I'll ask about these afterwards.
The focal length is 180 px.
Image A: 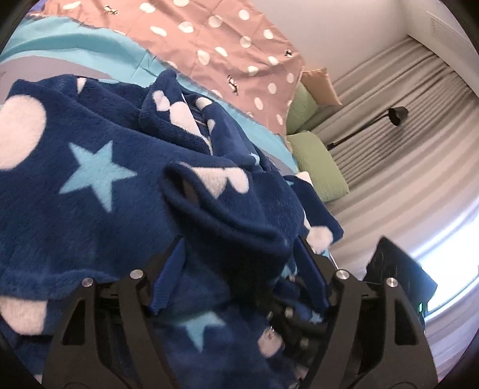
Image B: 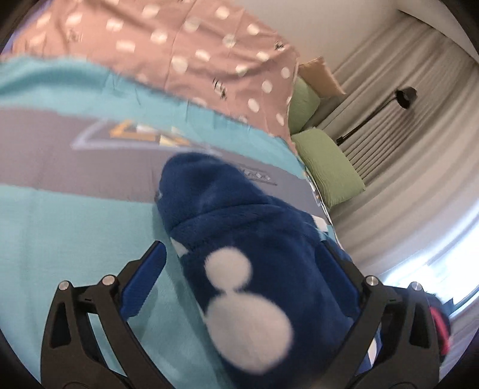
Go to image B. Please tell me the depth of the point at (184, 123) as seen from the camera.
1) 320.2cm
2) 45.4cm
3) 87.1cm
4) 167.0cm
2) 45.4cm
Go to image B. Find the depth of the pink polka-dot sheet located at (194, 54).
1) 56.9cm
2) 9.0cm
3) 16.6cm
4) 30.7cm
1) 56.9cm
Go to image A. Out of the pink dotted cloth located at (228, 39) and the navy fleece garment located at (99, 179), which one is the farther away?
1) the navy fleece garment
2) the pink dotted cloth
2) the pink dotted cloth
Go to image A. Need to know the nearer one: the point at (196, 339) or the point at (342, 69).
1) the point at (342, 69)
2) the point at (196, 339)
2) the point at (196, 339)
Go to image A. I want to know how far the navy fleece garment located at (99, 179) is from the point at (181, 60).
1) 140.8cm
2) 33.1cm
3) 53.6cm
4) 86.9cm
3) 53.6cm
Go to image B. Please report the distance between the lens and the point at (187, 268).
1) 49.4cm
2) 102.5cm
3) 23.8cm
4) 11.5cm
4) 11.5cm
